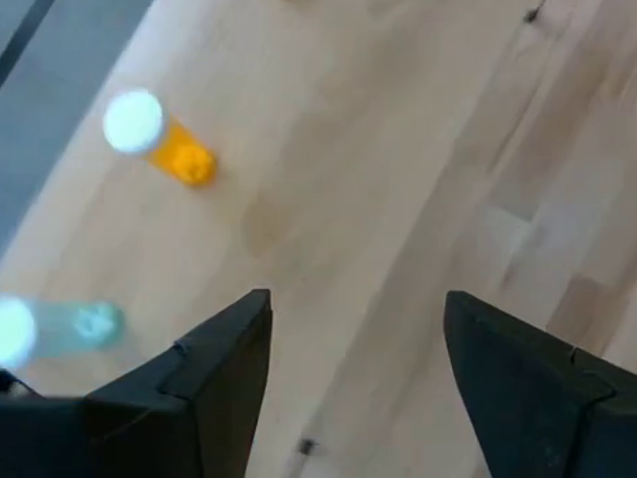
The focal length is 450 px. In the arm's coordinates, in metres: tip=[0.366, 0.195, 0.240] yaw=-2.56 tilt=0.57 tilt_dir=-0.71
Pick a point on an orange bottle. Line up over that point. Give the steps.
Orange bottle: pixel (160, 140)
Where the gripper would land: (395, 321)
Gap right in the picture ~ -0.088 m
Gap up in the picture ~ 0.071 m
Picture right, in the arm's axes = (cos(yaw), sin(yaw)) = (cos(-2.56), sin(-2.56)) = (-0.836, -0.549)
Picture up, in the arm's axes = (-sin(yaw), cos(yaw)) = (0.549, -0.836)
Move = gap right * picture right + gap up * picture up = -0.088 * (-0.836, -0.549) + 0.071 * (0.549, -0.836) = (0.113, -0.011) m
Goal = tip + move = (0.366, 0.195) + (0.113, -0.011) = (0.479, 0.184) m
Distance to move = sqrt(0.113**2 + (-0.011)**2) = 0.114 m
Lined up already (within 0.02 m)? 0.114 >= 0.02, so no
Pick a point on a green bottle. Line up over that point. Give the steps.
Green bottle: pixel (37, 326)
Where the gripper would land: (395, 321)
Gap right in the picture ~ -0.132 m
Gap up in the picture ~ -0.004 m
Picture right, in the arm's axes = (cos(yaw), sin(yaw)) = (cos(-2.56), sin(-2.56)) = (-0.836, -0.549)
Picture up, in the arm's axes = (-sin(yaw), cos(yaw)) = (0.549, -0.836)
Move = gap right * picture right + gap up * picture up = -0.132 * (-0.836, -0.549) + (-0.004) * (0.549, -0.836) = (0.108, 0.076) m
Goal = tip + move = (0.366, 0.195) + (0.108, 0.076) = (0.474, 0.271) m
Distance to move = sqrt(0.108**2 + 0.076**2) = 0.132 m
Lined up already (within 0.02 m)? 0.132 >= 0.02, so no
